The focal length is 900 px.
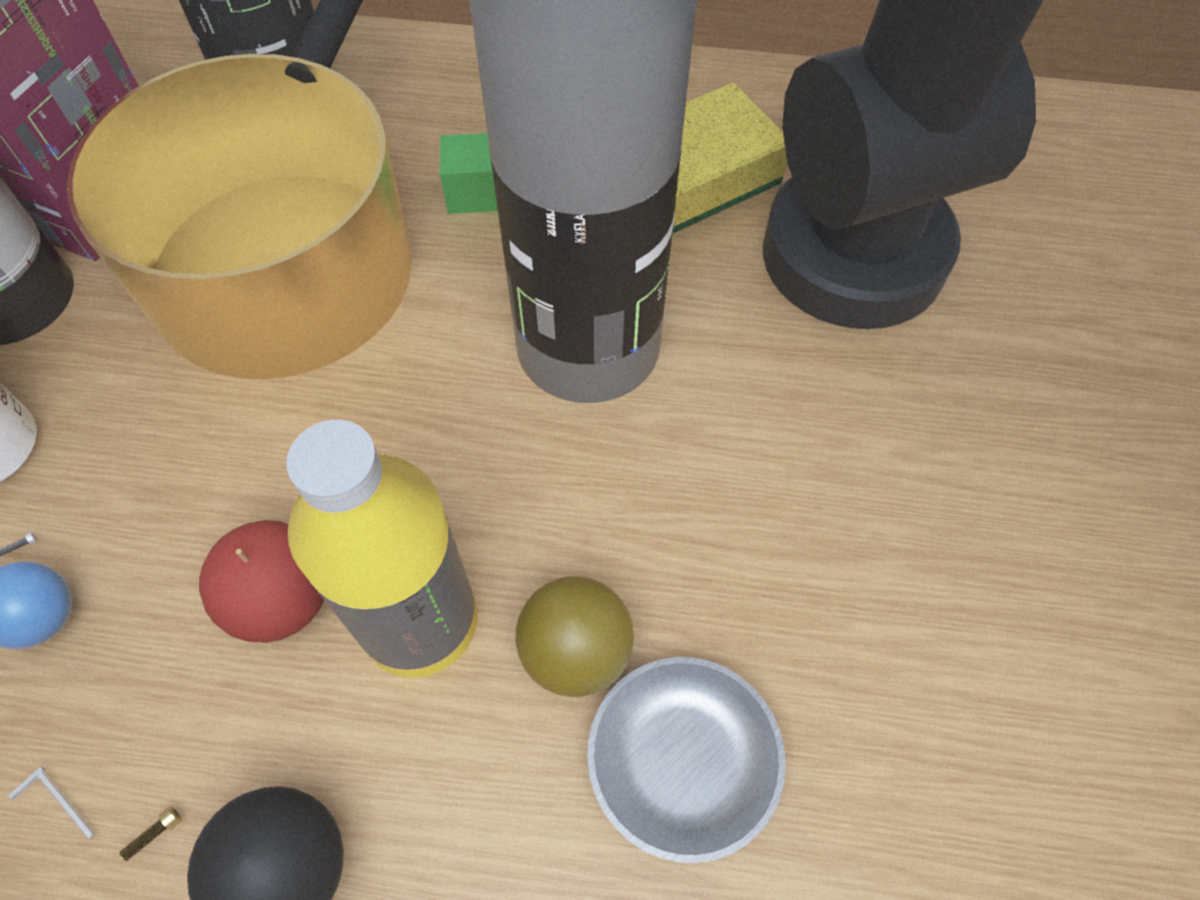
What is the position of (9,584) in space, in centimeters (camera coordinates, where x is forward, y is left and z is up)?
(42.8, 28.1, -6.4)

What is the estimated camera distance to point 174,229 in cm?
58.4

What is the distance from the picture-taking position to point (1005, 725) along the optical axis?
0.439 m

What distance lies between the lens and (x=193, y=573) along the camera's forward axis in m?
0.476

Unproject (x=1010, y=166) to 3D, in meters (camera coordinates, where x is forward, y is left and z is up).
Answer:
(0.478, -0.218, 0.151)

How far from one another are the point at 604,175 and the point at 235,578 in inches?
9.73

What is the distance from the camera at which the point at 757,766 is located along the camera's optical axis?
42.1 centimetres

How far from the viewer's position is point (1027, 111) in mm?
455

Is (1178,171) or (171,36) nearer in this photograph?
(1178,171)

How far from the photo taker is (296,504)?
34.5 cm

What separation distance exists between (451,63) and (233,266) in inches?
9.18

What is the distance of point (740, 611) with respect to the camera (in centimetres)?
46.6

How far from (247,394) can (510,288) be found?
0.177 meters

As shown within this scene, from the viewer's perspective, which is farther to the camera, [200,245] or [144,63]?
[144,63]

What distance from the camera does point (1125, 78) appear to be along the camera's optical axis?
5.328ft

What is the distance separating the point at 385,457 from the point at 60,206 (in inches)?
13.30
